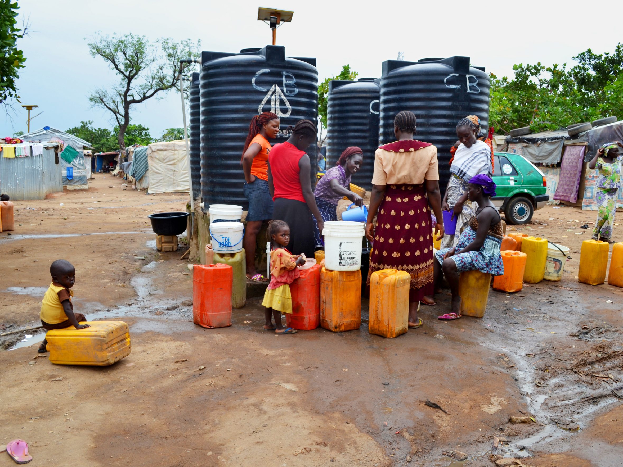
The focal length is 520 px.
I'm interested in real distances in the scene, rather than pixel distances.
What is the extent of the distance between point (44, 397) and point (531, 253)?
5.95m

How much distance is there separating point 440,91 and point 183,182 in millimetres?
19329

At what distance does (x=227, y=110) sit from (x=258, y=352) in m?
3.60

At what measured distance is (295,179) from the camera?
5.36 meters

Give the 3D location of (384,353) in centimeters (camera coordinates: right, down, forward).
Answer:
(62, 102, 442)

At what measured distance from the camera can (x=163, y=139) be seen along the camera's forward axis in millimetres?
44879

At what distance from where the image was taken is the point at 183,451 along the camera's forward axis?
294 centimetres

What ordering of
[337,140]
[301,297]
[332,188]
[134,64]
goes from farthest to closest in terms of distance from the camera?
[134,64], [337,140], [332,188], [301,297]

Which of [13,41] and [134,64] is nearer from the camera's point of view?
[13,41]

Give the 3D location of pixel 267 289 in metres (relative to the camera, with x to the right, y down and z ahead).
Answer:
(-0.43, 0.54, 5.08)

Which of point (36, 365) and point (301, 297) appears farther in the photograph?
point (301, 297)

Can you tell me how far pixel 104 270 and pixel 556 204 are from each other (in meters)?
14.6

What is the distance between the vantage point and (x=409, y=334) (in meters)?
4.91

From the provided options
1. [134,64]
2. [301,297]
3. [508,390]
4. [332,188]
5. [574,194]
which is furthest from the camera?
[134,64]

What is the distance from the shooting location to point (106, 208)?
1775 centimetres

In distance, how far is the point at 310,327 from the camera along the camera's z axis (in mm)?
4969

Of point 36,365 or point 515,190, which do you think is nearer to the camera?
point 36,365

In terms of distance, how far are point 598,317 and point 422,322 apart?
79.7 inches

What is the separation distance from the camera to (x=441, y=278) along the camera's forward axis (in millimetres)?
6597

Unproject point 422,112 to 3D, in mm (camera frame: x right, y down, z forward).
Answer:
(1520, -1662, 7121)

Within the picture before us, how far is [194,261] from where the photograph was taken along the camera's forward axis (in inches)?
334

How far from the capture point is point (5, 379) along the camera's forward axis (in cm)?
384

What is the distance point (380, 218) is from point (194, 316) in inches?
81.5
